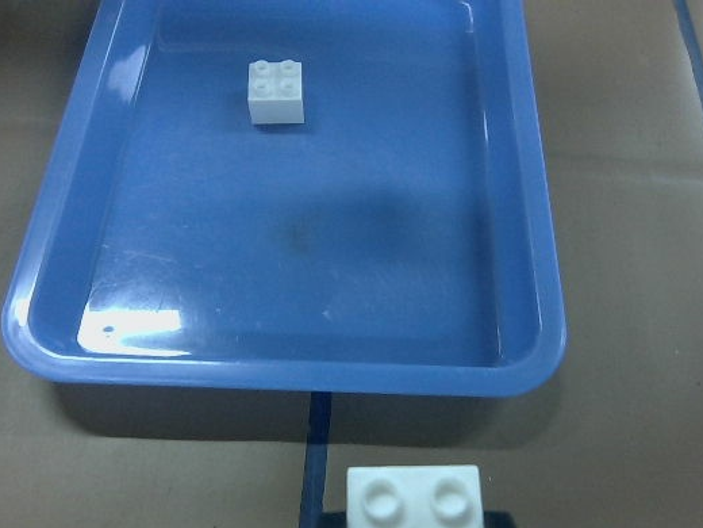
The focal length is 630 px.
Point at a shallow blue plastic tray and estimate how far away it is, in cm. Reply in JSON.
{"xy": [360, 249], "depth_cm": 35.0}
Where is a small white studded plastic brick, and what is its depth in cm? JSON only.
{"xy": [414, 517], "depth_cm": 14.8}
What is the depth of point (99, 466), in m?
0.289
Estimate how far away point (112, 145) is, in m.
0.369
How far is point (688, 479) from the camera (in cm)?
29.9
